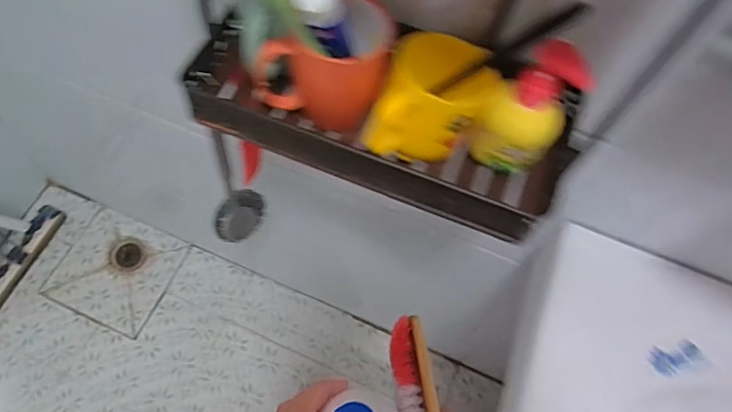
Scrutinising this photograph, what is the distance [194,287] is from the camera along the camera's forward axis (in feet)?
4.498

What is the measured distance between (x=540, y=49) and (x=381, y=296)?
38.08 inches

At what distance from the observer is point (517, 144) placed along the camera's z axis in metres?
0.443

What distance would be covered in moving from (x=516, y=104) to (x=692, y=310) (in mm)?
426

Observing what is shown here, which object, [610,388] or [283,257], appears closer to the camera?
[610,388]

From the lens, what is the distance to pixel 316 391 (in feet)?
1.128

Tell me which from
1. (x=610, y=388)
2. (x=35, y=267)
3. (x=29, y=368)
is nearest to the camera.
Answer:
(x=610, y=388)

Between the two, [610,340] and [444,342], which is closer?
[610,340]

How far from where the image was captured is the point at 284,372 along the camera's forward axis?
4.218 feet

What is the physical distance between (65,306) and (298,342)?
0.651m

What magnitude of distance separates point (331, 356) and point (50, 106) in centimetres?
101.7

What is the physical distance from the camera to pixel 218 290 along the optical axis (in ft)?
4.493

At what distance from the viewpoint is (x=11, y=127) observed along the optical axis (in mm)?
1257

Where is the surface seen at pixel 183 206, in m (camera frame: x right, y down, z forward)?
(-0.543, 0.003, 1.451)

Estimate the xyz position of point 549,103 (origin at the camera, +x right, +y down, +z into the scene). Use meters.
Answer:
(0.141, -0.078, 0.412)

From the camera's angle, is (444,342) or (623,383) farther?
(444,342)

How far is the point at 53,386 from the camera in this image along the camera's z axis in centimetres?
119.7

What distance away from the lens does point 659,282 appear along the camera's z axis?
2.198 ft

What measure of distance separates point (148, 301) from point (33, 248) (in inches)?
14.39

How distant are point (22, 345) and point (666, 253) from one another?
1.438 m

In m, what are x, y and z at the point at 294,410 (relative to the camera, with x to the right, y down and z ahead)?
(-0.048, 0.137, 0.328)

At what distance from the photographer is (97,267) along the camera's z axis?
1383 millimetres

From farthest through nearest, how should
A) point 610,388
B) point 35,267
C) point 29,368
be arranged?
point 35,267 > point 29,368 > point 610,388
